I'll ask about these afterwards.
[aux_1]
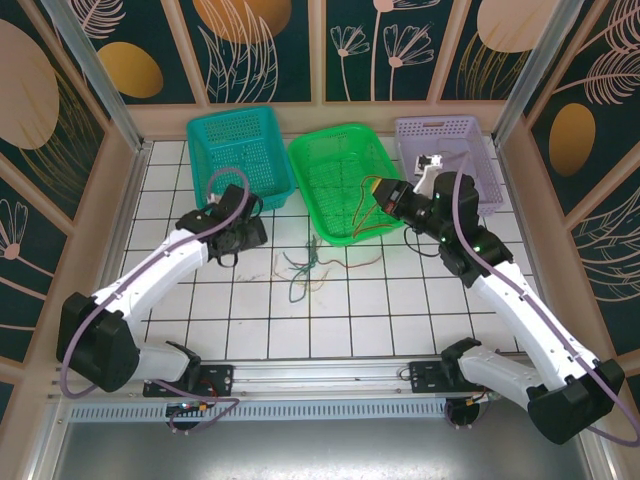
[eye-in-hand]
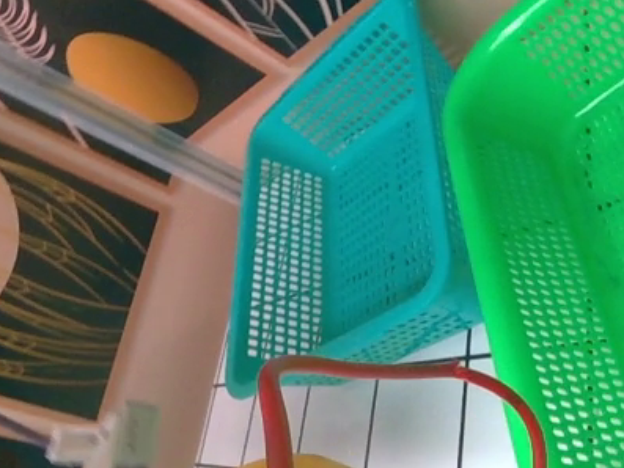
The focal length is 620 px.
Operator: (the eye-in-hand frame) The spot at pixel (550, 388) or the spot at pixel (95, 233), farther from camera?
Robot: spot at pixel (95, 233)
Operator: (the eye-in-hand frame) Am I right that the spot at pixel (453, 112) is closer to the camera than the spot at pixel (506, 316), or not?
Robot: no
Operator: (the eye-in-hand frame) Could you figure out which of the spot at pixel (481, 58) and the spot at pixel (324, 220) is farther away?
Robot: spot at pixel (324, 220)
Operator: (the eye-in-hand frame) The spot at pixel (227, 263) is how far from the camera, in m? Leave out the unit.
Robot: 0.952
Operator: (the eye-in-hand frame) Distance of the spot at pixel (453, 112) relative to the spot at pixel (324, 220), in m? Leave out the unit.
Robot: 0.275
